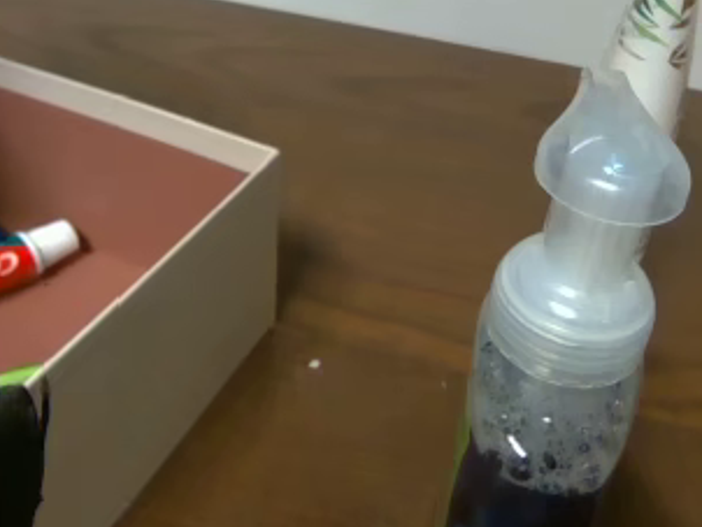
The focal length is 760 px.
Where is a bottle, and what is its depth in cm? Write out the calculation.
Location: (568, 307)
Edges: (481, 322), (641, 361)
Size in pixels = sqrt((641 - 481)^2 + (361 - 322)^2) = 165 px
Physical size ≈ 3.9 cm
Depth = focal length * physical size / size in pixels = 760 * 3.9 / 165 = 18.0 cm
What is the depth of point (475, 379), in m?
0.196
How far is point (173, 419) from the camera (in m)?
0.273
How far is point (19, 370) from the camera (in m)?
0.300
